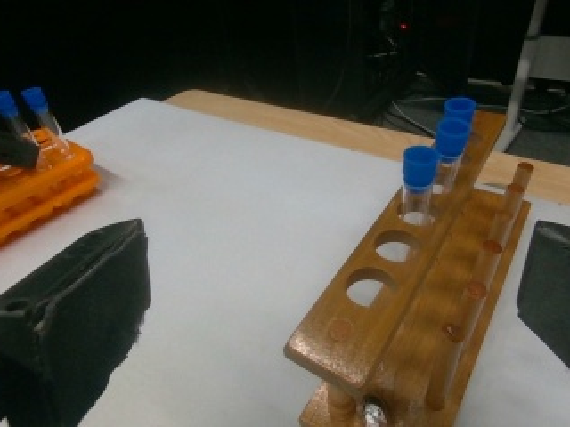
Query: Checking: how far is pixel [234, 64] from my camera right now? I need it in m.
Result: 1.599 m.
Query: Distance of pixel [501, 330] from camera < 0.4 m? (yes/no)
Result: Yes.
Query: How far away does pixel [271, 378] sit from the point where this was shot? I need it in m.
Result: 0.235 m.
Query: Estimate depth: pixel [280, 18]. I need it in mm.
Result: 1485 mm.
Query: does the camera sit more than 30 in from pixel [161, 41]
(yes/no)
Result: Yes.
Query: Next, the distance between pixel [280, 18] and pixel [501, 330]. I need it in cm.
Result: 150.3 cm.
